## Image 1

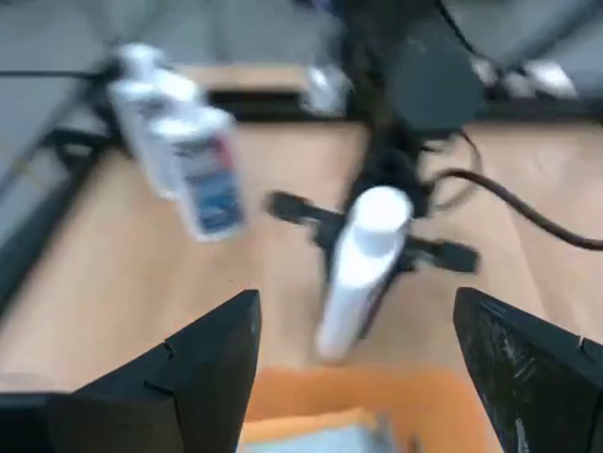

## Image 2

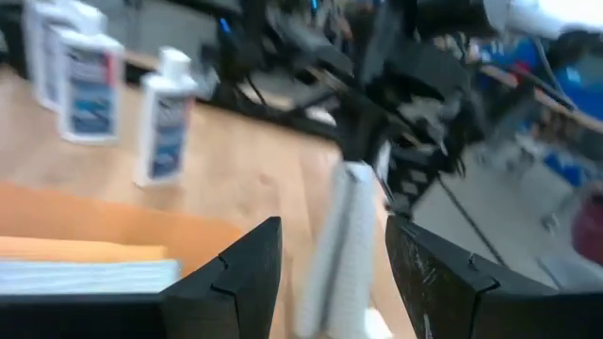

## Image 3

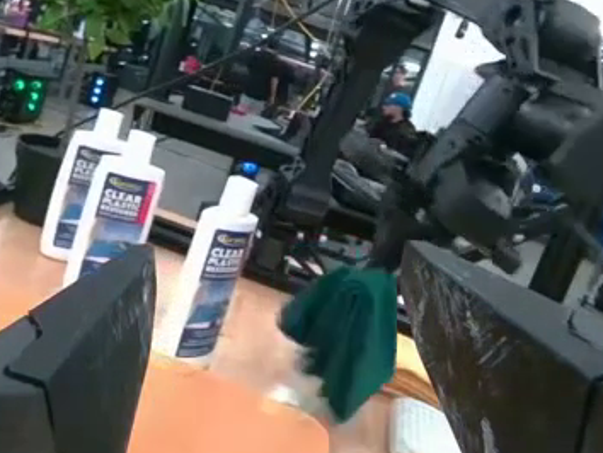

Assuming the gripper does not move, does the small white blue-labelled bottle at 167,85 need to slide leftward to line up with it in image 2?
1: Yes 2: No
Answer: 2
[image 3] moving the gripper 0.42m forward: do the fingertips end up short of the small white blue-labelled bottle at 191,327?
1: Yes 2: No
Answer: 2
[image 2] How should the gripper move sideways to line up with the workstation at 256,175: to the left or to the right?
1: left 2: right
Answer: 1
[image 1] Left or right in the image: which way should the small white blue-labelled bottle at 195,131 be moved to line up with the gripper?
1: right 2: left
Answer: 1
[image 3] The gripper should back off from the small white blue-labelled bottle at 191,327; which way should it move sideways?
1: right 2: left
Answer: 1
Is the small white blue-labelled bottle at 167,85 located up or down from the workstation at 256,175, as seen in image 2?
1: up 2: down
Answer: 1
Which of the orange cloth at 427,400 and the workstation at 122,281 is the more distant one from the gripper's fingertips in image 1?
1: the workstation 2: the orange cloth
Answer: 1
